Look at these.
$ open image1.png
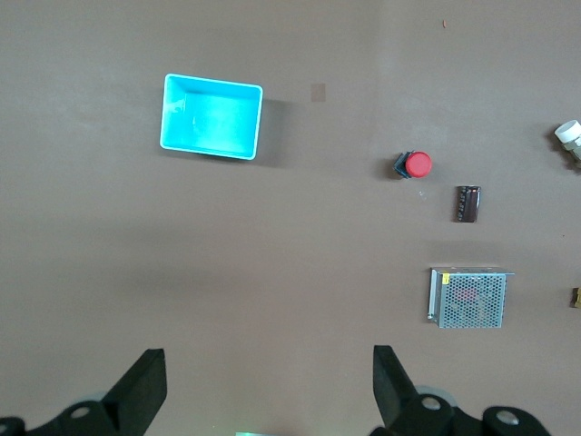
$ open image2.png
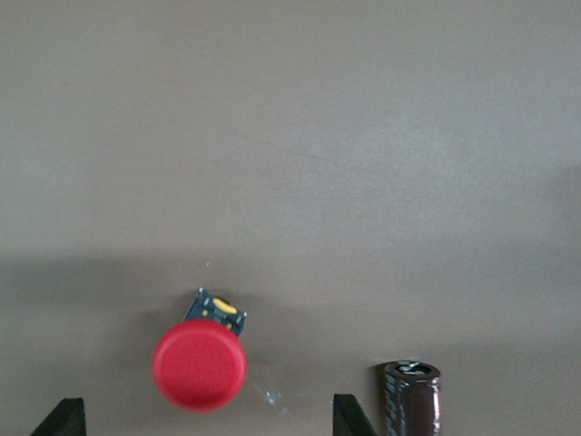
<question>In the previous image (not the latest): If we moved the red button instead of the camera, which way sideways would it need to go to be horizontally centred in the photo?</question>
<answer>left</answer>
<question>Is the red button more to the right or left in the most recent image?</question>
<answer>left</answer>
